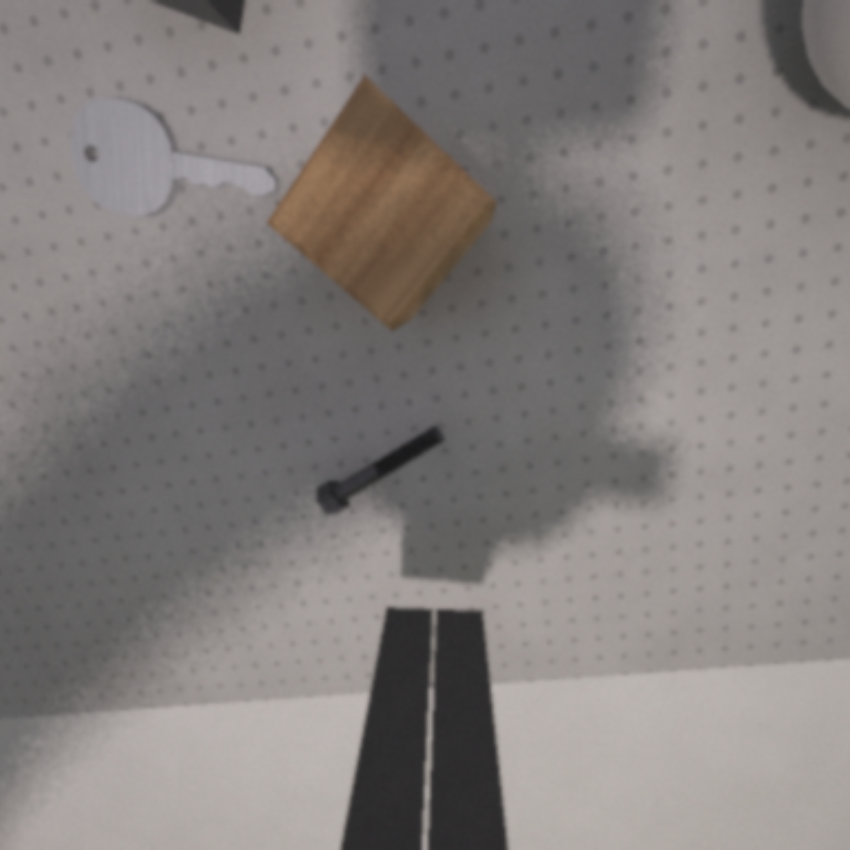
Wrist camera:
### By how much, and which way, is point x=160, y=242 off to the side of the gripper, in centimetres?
7.6cm left, approximately.

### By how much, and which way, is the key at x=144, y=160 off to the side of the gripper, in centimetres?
7.5cm left, approximately.

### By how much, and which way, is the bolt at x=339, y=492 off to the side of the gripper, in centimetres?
2.9cm left, approximately.

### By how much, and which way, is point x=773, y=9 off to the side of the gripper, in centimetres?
7.8cm right, approximately.

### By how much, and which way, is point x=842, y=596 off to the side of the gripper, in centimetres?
13.2cm right, approximately.

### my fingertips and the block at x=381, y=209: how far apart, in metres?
About 0.111m.

